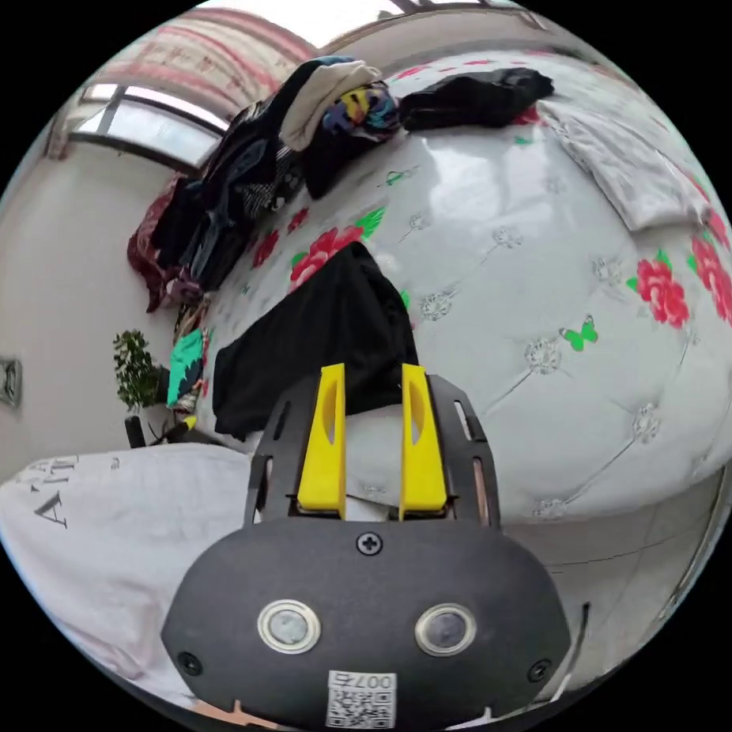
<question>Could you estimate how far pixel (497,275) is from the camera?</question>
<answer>Looks like 189 mm.</answer>
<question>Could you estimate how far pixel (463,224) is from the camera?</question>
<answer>Looks like 220 mm.</answer>
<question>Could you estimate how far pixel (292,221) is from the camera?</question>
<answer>Looks like 519 mm.</answer>
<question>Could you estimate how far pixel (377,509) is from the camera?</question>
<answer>Looks like 226 mm.</answer>
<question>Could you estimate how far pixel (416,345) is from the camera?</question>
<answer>Looks like 229 mm.</answer>
